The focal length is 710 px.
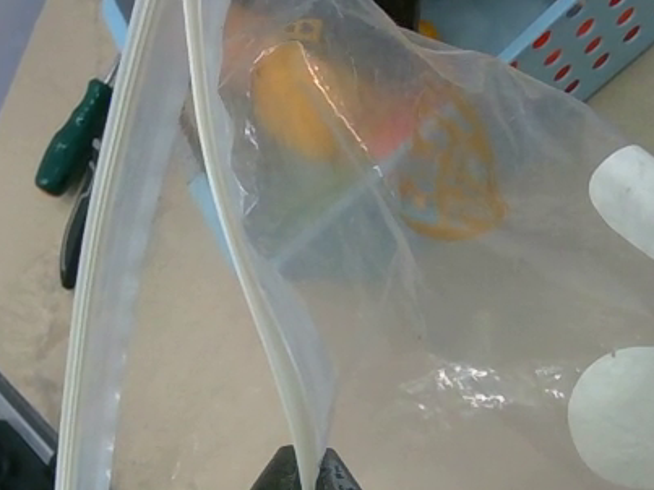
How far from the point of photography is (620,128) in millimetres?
303

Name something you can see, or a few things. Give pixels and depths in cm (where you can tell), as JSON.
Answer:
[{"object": "dotted zip-top bag", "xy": [593, 312], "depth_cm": 26.5}, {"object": "zipper", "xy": [265, 296]}]

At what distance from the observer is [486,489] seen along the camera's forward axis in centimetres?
28.1

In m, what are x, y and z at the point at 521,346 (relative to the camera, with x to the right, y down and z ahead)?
(0.076, 0.040, 0.274)

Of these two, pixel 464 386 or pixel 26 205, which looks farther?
pixel 26 205

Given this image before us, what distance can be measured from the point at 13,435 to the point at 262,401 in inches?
8.45

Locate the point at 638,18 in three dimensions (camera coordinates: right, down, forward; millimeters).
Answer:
(120, -87, 278)

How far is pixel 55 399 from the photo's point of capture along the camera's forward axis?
1.547ft

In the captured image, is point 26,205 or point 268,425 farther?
point 26,205

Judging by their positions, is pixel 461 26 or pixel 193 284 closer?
pixel 461 26

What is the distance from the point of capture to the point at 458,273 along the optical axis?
0.275 meters

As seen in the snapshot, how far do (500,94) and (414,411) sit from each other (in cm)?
13.0

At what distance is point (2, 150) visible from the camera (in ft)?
1.878

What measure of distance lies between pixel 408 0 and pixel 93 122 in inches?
11.01

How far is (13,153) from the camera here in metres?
0.563

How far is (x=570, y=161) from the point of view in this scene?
0.273 m

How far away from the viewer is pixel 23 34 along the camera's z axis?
60.4 cm

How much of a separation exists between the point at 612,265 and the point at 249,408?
8.09 inches
